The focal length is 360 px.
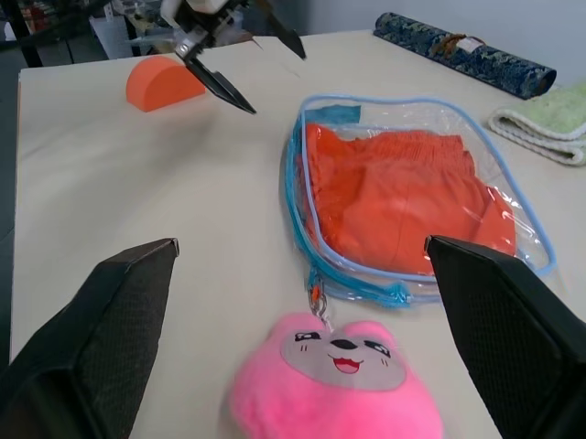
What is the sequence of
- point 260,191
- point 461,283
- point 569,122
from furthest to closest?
point 569,122, point 260,191, point 461,283

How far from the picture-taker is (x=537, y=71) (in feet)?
1.858

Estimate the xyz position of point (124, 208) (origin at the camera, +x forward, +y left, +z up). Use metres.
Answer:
(0.320, 0.147, 0.009)

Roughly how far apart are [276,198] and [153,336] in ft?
0.877

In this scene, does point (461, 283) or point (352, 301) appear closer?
point (461, 283)

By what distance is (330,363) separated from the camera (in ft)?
0.554

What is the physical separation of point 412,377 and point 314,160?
21.9 cm

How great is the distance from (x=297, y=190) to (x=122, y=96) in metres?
0.326

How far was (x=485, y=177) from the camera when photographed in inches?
15.39

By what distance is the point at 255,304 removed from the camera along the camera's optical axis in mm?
255

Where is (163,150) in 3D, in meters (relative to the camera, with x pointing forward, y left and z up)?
(0.394, 0.138, 0.076)

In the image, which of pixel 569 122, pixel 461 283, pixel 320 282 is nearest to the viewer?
pixel 461 283

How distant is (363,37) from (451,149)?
0.543 meters

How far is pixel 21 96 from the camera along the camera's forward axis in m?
0.478

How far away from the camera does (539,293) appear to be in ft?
0.215

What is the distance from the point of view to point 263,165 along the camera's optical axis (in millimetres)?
383

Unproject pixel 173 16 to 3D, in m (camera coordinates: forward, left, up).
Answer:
(0.294, 0.096, 0.168)

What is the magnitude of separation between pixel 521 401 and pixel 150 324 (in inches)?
2.94

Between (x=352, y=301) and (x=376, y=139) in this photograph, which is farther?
(x=376, y=139)

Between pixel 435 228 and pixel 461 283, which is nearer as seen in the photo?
pixel 461 283

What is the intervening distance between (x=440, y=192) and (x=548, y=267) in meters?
0.100

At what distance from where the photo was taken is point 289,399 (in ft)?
0.517

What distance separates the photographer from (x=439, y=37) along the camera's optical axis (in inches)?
27.29
